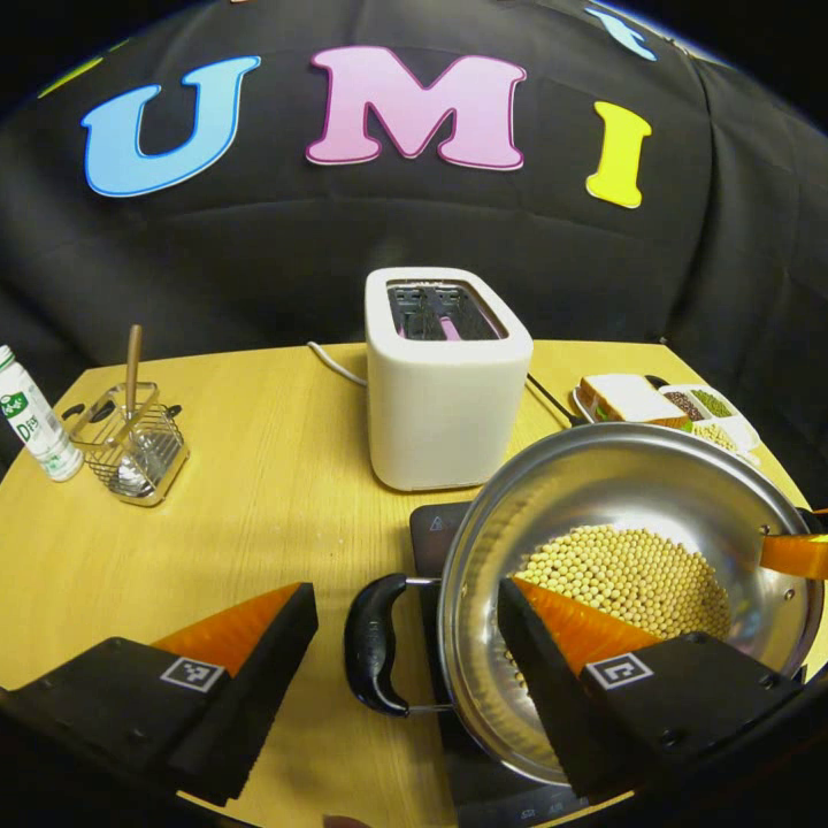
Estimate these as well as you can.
**Does the white toaster at 453,389 stretch wider than 50 millimeters? (yes/no)**
yes

**How far away does the pot at 631,475 sit from the point where this was shot, in mm? A rough figure will do. Tell me briefly.**
Approximately 232 millimeters.

**What's the distance to the white toaster at 453,389 from the camera position, in mm? A rough figure will do. Tell me briefly.**
About 259 millimeters from the camera.

